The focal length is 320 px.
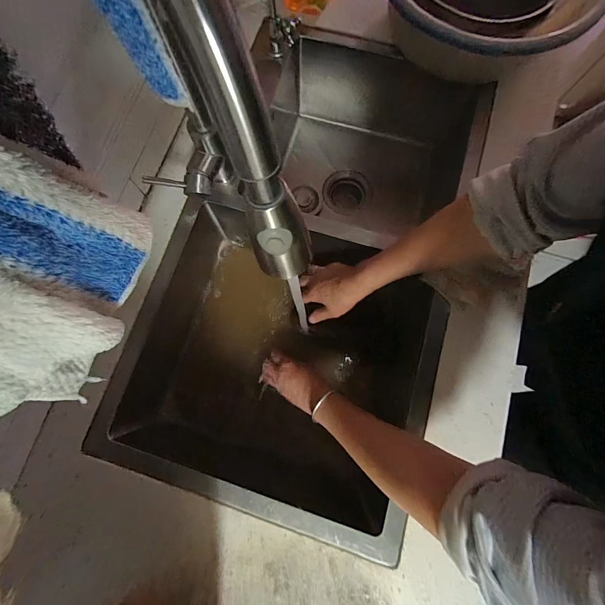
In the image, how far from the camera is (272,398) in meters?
0.637

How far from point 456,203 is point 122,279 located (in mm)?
379

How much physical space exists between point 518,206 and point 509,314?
0.181m

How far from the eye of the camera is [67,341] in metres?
0.184

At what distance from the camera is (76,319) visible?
0.178m

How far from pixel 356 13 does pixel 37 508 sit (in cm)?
94.0

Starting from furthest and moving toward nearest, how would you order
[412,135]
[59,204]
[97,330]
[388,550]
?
[412,135]
[388,550]
[97,330]
[59,204]

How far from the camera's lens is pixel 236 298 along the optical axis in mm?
667

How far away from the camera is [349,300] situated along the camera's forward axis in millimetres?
499

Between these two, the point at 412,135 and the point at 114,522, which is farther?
the point at 412,135

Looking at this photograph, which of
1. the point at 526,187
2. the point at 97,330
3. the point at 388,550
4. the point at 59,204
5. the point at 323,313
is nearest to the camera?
the point at 59,204

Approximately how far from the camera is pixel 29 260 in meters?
0.159

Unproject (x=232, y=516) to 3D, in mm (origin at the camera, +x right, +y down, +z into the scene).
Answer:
(-91, 275, 420)

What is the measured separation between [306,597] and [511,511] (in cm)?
30.2

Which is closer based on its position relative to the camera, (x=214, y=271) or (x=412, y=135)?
(x=214, y=271)

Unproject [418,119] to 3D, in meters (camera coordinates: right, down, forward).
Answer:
(0.273, -0.434, 0.750)

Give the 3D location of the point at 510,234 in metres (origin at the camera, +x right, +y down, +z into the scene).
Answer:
(0.234, -0.078, 0.366)

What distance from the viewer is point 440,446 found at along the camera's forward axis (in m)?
0.431

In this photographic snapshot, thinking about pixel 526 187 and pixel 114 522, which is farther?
pixel 114 522

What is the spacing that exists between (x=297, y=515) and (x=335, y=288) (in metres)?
0.313

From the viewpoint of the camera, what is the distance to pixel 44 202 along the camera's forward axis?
0.154m

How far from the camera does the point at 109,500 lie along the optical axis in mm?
453

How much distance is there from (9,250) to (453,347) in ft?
1.606
